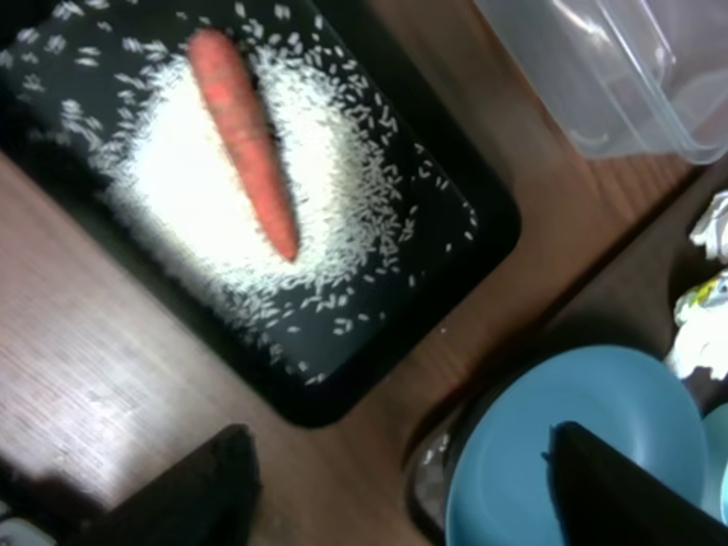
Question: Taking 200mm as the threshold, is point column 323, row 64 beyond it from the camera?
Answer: yes

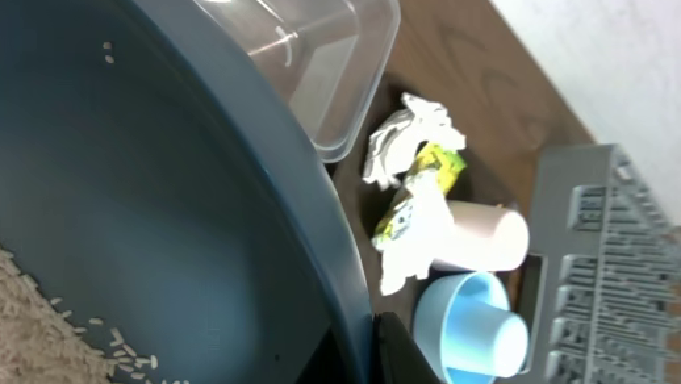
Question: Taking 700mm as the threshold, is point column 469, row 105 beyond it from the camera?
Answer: no

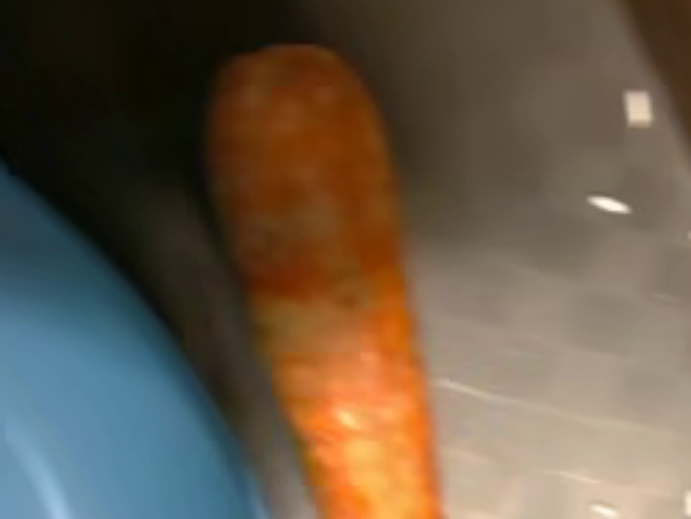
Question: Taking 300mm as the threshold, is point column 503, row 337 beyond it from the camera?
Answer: no

